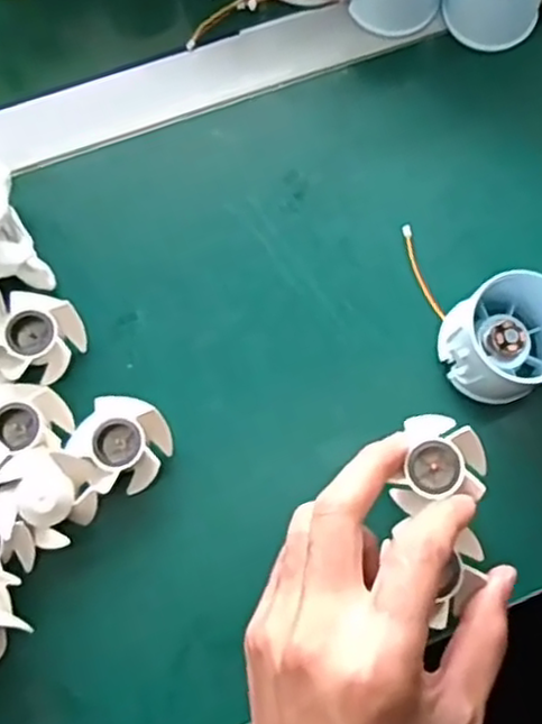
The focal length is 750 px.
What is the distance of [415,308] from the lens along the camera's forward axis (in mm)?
384

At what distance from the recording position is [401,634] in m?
0.26

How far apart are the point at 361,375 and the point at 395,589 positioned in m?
0.13

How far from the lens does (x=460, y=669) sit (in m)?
0.29

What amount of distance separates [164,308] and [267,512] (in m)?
0.12

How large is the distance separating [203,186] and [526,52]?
0.20m

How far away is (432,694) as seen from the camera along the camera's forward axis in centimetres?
28.4

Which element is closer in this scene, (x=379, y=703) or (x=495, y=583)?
(x=379, y=703)

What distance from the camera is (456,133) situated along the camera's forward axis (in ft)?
1.35

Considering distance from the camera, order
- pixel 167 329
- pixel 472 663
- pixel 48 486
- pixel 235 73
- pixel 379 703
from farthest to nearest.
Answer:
1. pixel 235 73
2. pixel 167 329
3. pixel 48 486
4. pixel 472 663
5. pixel 379 703

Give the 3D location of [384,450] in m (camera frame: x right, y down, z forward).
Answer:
(0.048, 0.037, 0.316)

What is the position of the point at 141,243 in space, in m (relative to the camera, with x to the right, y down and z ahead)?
(-0.068, -0.063, 0.403)

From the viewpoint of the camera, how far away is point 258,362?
0.38 metres

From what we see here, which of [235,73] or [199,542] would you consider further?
[235,73]

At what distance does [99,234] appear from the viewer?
0.41 meters

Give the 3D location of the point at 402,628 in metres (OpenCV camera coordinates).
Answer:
(0.046, 0.091, 0.264)

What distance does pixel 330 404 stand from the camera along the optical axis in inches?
14.83

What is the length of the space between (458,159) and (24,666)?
1.078ft

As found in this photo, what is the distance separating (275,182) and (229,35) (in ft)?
0.34

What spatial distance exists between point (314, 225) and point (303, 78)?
0.09 metres

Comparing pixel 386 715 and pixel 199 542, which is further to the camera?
pixel 199 542

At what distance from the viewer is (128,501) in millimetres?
367

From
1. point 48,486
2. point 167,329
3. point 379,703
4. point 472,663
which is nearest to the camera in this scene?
point 379,703
